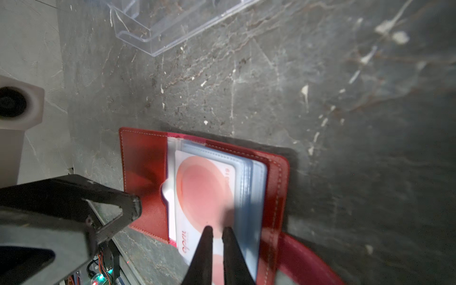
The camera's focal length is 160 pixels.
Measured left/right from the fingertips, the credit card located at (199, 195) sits 1.2 cm to the left.
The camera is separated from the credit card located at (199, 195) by 11.1 cm.
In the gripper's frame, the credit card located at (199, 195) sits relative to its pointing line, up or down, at 0.7 cm up.
